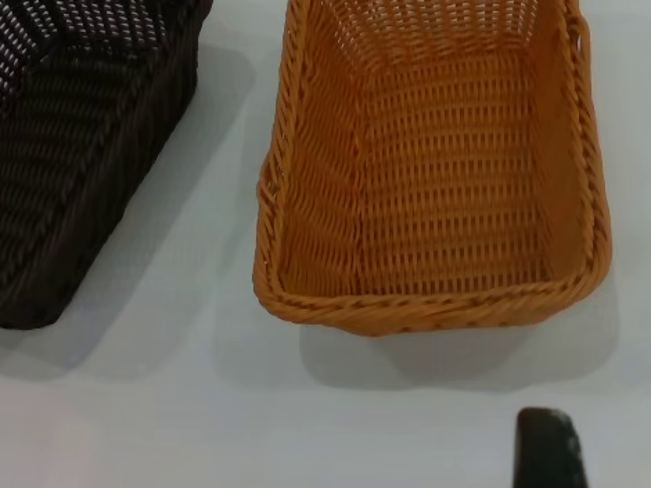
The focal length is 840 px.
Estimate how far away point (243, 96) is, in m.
0.63
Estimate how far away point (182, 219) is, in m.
0.58
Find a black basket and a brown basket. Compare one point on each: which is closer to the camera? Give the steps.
Black basket: at (90, 22), depth ≈ 66.0 cm
Brown basket: at (431, 192), depth ≈ 55.4 cm
Comparison: 55.4 < 66.0
Closer to the camera: brown basket
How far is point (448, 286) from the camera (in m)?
0.52
